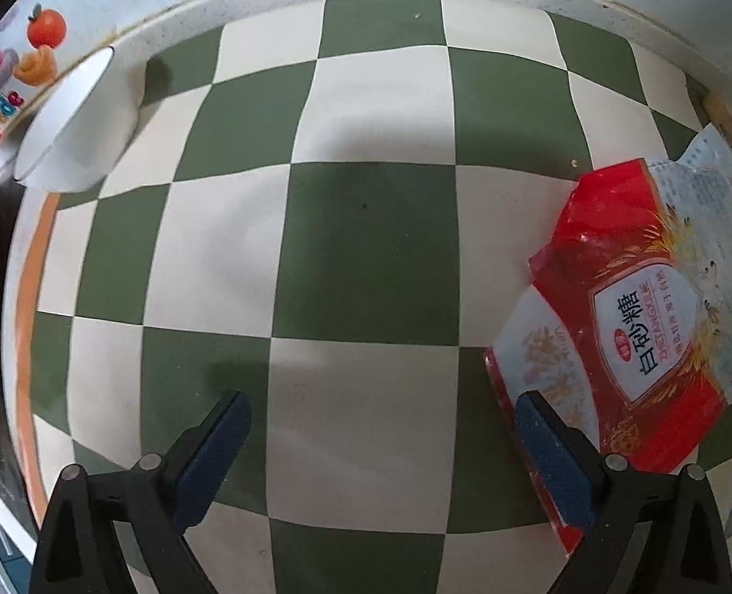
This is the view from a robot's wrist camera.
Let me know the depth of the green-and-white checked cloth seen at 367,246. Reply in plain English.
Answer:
0.161 metres, roughly.
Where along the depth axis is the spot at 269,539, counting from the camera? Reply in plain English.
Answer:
Estimated at 0.137 metres.
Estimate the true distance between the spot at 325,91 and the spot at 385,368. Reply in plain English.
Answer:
My estimate is 0.173 metres.
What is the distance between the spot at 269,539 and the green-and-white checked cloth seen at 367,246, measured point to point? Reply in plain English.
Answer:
0.166 metres
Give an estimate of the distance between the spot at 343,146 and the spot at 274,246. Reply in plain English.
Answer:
It comes to 0.069 metres.
